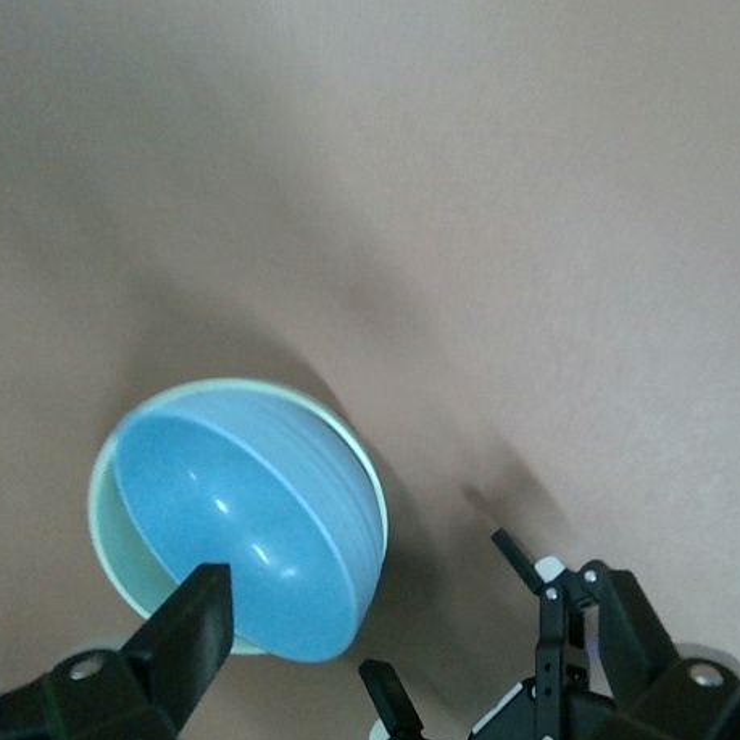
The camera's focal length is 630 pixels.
Query: Exercise: find the lateral displacement from the fingertips to the stacked green bowl at 126,552.
Result: Left by 5.7 inches.
Query: In 3D, how far are the fingertips from the blue bowl at 250,529?
Result: About 6.2 inches.
Query: How far in front of the tool tip does the stacked green bowl at 126,552 sit along the gripper's pointing direction, ignoring sideways offset?
Result: About 4.8 inches.
